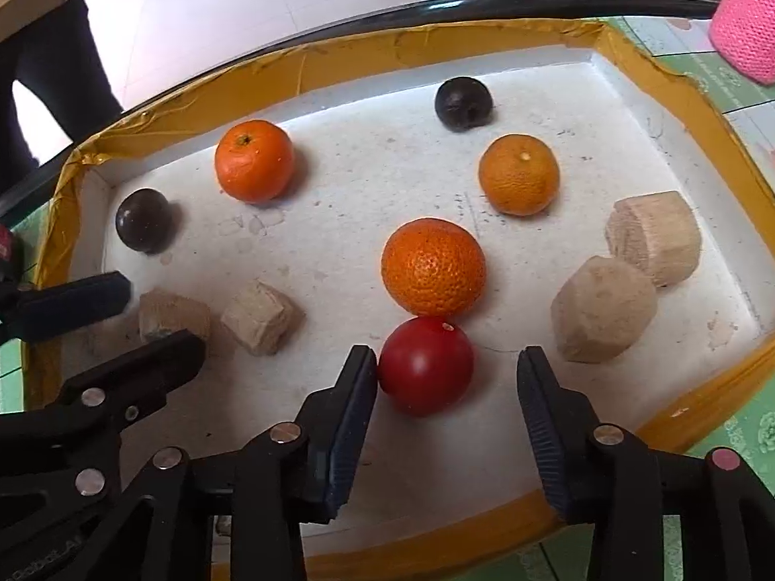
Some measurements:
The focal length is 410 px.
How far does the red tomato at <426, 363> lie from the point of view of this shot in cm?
Roughly 11.0cm from the viewpoint.
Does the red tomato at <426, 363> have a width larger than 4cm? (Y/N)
N
